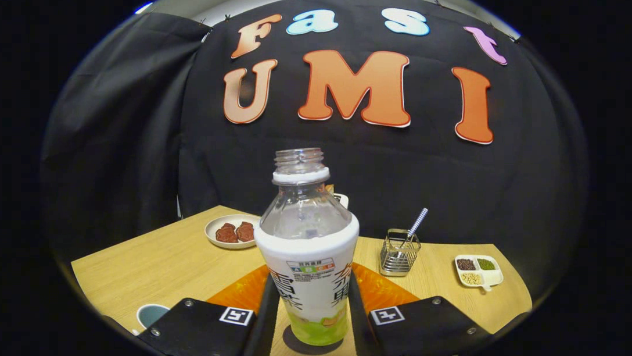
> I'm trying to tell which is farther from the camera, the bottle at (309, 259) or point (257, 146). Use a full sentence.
Between the bottle at (309, 259) and point (257, 146), the greater distance from the camera belongs to point (257, 146).
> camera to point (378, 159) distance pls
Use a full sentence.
In this image, the depth of point (378, 159) is roughly 52.9 centimeters.
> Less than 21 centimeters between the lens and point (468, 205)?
no
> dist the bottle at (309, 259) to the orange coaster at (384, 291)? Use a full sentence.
Between the bottle at (309, 259) and the orange coaster at (384, 291), the distance is 5.8 centimeters.
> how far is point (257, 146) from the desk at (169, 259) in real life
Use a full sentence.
The Euclidean distance from the desk at (169, 259) to point (257, 146) measures 54.0 centimeters.
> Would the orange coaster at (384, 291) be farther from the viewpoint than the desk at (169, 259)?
no
